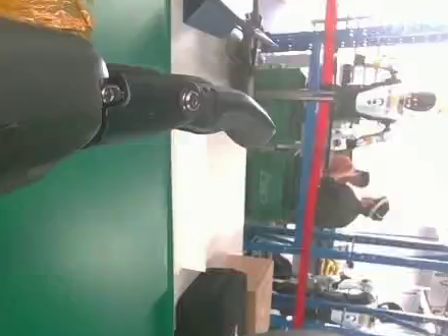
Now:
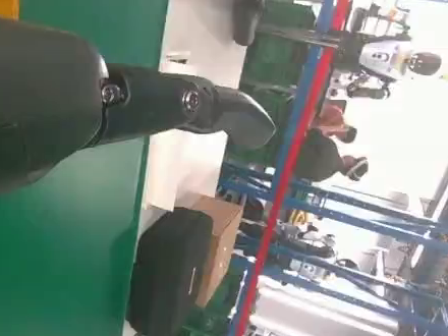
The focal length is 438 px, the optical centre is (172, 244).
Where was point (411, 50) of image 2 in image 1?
[404, 91]
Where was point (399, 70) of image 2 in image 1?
[396, 111]
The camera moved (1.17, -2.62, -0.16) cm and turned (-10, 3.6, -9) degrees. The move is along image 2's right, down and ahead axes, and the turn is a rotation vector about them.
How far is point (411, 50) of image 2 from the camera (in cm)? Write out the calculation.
Same point in image 1: (404, 91)
Lens distortion: small
Without the rotation = (404, 91) rotated by (10, -3.6, 9) degrees = (413, 45)
Disparity in y = 45 - 50 = -5 px, too small to triangulate
Depth by eye ≈ 318.0 cm
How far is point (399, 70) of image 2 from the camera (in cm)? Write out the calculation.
Same point in image 1: (396, 111)
Lens distortion: small
Without the rotation = (396, 111) rotated by (10, -3.6, 9) degrees = (400, 65)
Disparity in y = 65 - 70 = -5 px, too small to triangulate
Depth by eye ≈ 320.8 cm
